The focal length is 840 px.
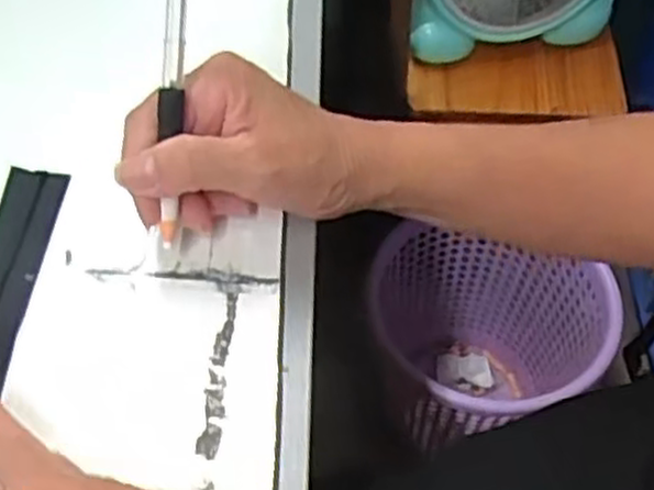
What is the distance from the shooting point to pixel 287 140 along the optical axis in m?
0.369

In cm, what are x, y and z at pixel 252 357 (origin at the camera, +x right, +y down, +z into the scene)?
(-3.3, 5.0, 36.8)

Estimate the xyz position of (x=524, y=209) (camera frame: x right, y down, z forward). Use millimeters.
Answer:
(97, -17, 426)

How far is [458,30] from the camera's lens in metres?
0.903

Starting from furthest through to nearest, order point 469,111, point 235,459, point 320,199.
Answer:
point 469,111
point 320,199
point 235,459

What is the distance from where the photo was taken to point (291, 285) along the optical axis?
1.346ft

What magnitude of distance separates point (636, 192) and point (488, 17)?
524 mm

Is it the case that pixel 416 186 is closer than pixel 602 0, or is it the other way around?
pixel 416 186

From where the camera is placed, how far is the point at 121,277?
39.3 cm

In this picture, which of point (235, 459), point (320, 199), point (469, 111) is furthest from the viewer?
point (469, 111)

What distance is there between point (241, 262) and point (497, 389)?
0.828 meters

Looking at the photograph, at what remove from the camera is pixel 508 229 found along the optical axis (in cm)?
43.4

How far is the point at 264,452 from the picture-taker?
0.341m

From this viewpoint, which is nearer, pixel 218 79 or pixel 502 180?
pixel 218 79

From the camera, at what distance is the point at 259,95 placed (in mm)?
371

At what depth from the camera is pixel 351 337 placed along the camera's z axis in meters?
1.347

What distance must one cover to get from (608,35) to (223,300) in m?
0.711

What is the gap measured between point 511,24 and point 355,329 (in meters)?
0.582

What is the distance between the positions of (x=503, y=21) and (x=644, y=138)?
20.54 inches

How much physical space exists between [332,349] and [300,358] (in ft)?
3.167

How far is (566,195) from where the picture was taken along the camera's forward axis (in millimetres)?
423

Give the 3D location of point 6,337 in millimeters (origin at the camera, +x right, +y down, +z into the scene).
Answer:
(-145, 42, 370)
